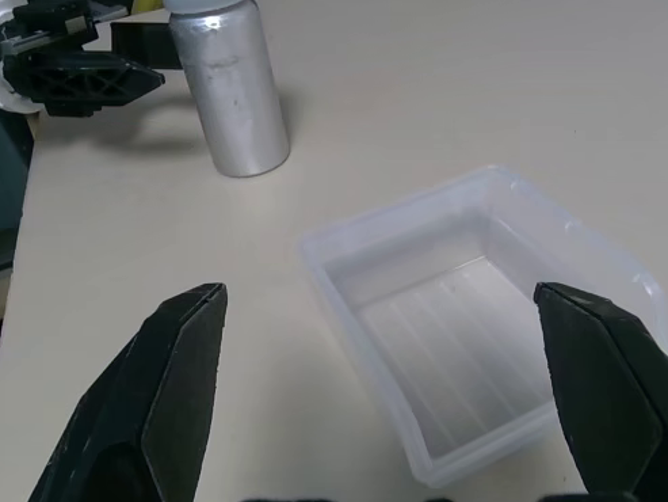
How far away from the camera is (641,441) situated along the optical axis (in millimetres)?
79

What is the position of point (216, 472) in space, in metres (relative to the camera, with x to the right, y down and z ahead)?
(-0.040, 0.075, 0.179)

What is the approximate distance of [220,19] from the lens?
278 mm

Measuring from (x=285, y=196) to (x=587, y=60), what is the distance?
0.817ft

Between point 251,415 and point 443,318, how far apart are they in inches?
3.28

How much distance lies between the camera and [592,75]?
368mm

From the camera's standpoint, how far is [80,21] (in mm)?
327

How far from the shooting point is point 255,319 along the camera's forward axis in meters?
0.23

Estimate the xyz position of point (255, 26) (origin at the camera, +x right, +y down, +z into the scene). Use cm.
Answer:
(-4.2, -12.0, 29.3)

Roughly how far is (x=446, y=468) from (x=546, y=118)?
0.25m

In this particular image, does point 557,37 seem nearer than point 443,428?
No

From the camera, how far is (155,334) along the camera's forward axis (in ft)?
0.31

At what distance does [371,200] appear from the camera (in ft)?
0.96

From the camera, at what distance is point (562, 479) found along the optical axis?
159 mm

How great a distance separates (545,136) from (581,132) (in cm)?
2.0

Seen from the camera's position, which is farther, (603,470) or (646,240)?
(646,240)

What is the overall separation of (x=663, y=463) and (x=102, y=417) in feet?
0.27

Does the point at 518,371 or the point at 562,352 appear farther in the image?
the point at 518,371

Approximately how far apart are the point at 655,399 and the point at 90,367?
0.708 feet

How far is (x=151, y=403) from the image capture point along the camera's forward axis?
0.08m

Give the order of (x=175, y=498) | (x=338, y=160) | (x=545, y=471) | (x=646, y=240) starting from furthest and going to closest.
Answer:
1. (x=338, y=160)
2. (x=646, y=240)
3. (x=545, y=471)
4. (x=175, y=498)

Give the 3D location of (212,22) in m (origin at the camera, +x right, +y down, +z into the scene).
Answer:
(-0.062, -0.116, 0.278)

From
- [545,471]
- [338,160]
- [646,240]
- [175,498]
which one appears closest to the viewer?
[175,498]
